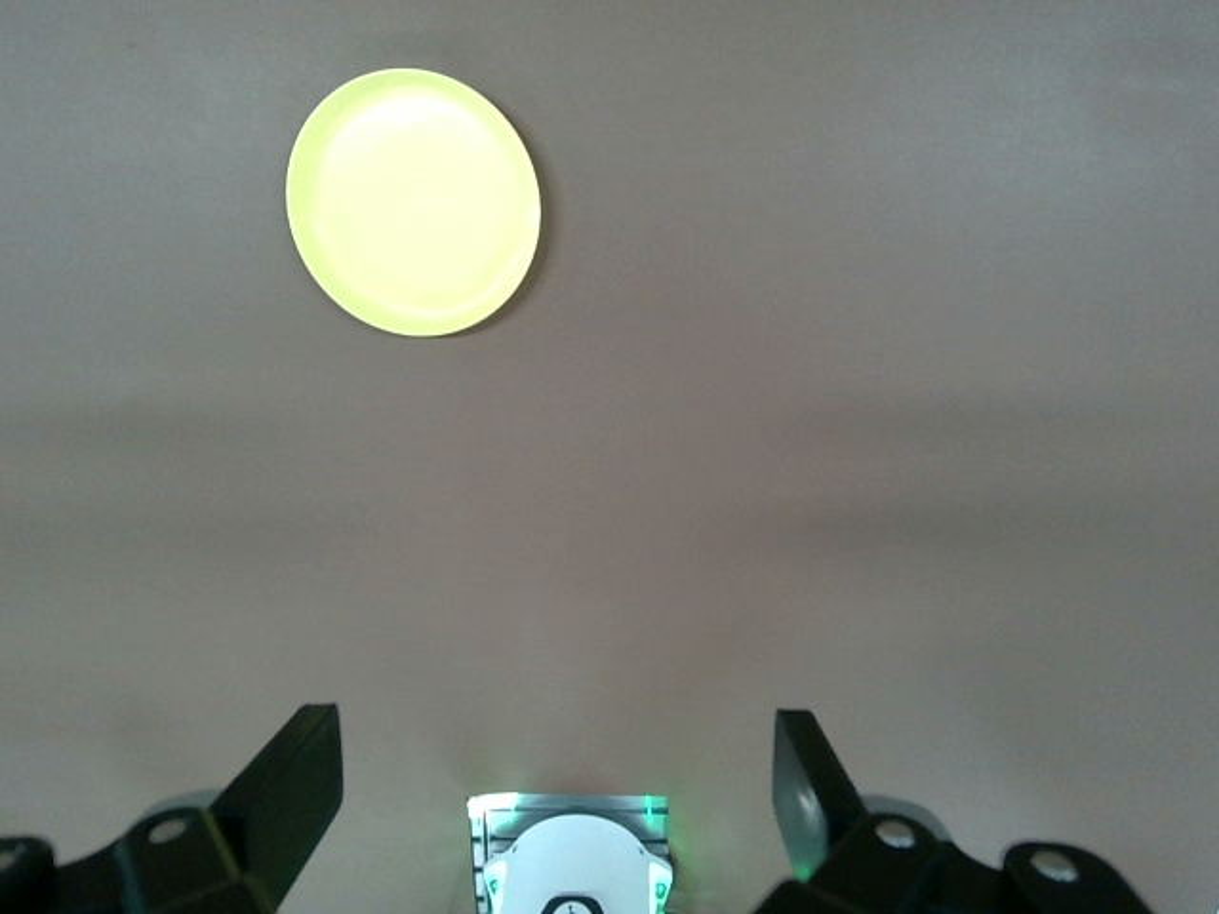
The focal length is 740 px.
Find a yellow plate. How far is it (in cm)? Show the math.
Pixel: (412, 202)
Opposite edges: (414, 69), (414, 336)
Span in the image = 336 - 69 = 267 px
Actual span ~ 18.7 cm
Distance = focal length * actual span / span in the image = 740 * 18.7 / 267 = 51.8 cm
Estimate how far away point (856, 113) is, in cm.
52.8
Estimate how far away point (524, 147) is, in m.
0.53
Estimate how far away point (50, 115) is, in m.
0.53
